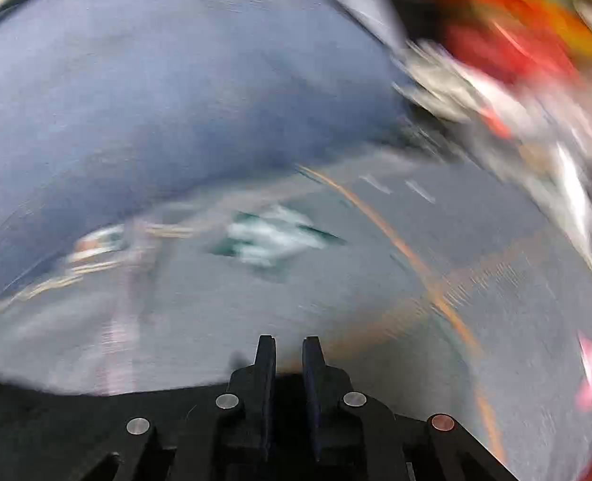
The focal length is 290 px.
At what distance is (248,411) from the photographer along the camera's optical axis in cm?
7.0

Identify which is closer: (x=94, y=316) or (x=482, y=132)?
(x=94, y=316)

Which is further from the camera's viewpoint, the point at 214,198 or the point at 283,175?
the point at 283,175

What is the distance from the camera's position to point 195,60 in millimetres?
325

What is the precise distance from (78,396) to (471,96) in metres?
0.608

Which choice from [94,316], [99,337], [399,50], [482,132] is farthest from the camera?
[399,50]

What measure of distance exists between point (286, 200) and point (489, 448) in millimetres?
298

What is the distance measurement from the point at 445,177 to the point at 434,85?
22.6cm

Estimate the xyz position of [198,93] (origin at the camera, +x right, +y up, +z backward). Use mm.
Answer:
(-126, 199, -341)

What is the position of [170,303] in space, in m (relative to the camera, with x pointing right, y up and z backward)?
(-0.104, -0.051, -0.223)

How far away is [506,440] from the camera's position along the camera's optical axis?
11.9cm

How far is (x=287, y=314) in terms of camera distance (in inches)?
8.08

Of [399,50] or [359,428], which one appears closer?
[359,428]

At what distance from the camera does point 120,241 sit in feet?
1.095

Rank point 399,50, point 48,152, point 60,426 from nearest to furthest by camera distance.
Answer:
point 60,426 < point 48,152 < point 399,50

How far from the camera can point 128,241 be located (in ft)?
1.082

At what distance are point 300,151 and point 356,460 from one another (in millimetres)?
424

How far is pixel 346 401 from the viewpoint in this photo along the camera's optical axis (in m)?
0.071

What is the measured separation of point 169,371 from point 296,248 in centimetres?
14.6

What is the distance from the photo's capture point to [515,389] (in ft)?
0.465

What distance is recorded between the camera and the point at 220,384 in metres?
0.166

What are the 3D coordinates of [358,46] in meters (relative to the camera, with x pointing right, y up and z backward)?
(0.107, 0.327, -0.403)

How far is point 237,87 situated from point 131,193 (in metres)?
0.205
